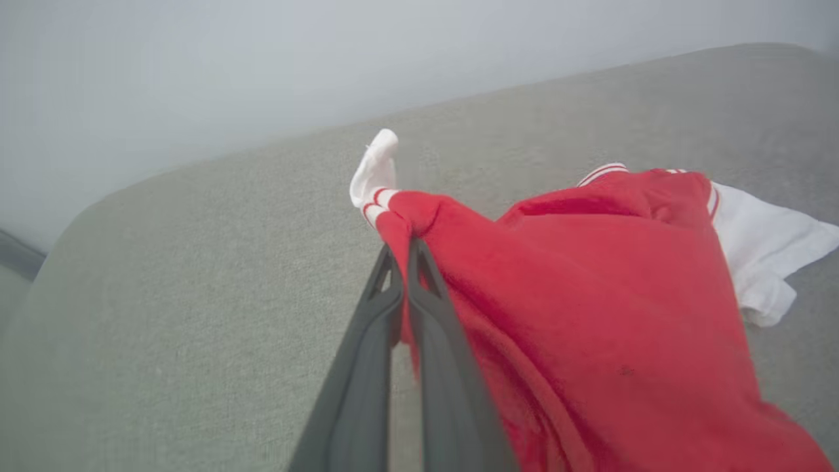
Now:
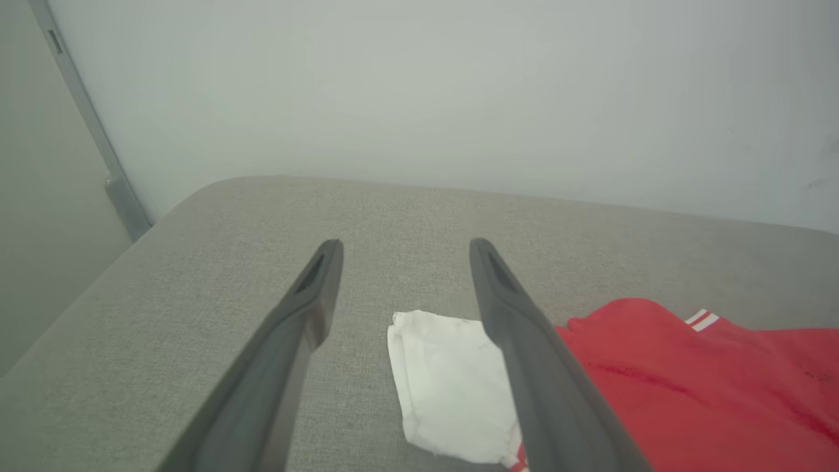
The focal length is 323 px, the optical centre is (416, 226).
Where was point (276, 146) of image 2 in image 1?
[140, 141]
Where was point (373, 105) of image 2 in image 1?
[223, 53]
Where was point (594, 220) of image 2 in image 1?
[507, 112]
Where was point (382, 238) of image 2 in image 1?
[268, 220]
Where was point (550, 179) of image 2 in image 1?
[461, 74]
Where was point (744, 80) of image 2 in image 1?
out of view
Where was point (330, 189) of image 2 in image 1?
[204, 176]
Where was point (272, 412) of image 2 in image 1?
on the gripper
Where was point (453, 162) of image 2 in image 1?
[348, 90]
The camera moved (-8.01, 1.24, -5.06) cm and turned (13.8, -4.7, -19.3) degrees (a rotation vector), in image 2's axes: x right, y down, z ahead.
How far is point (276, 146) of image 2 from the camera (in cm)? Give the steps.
In image 1: (140, 141)
Lens distortion: too large to triangulate
Depth: about 62.2 cm
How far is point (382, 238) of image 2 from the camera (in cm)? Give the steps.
In image 1: (268, 220)
Lens distortion: small
With the camera's turn undone = (268, 220) rotated by (-13.8, 4.7, 19.3) degrees = (295, 253)
Shift in x = 295 - 382 = -87 px
Pixels from centre = 295 - 416 = -121 px
Depth = (focal length * move right - pixels from centre * move ahead) / shift = (323 * (-8.01) - (-121) * (-5.06)) / (-87) = (-2587.23 - 612.26) / (-87) = -3199.49 / (-87) = 36.8 cm
